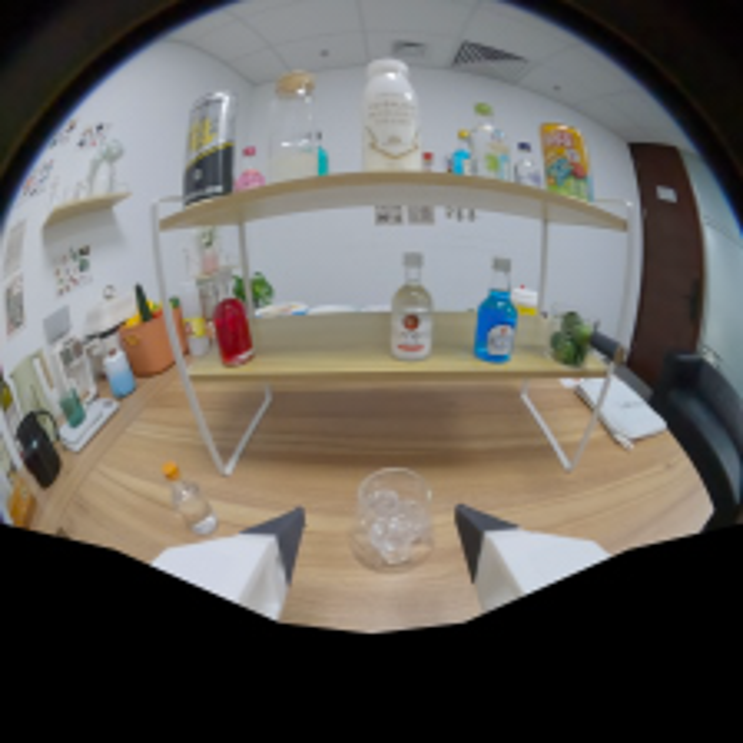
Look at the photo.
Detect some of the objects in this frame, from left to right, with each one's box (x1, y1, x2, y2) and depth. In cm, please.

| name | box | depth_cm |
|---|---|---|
| orange plant pot | [119, 308, 182, 378] | 58.9 |
| two-tier wooden shelf | [153, 172, 630, 474] | 32.1 |
| small bottle with orange cap | [163, 461, 219, 534] | 23.0 |
| white bottle | [179, 282, 209, 358] | 70.4 |
| red liquid bottle | [212, 282, 252, 368] | 26.2 |
| clear glass cup | [348, 468, 435, 571] | 21.6 |
| white bottle | [391, 252, 435, 362] | 24.6 |
| white bottle | [471, 103, 511, 179] | 17.6 |
| blue liquor bottle | [474, 259, 517, 365] | 24.9 |
| white bottle | [514, 143, 541, 189] | 25.3 |
| clear glass cup | [544, 302, 600, 368] | 23.8 |

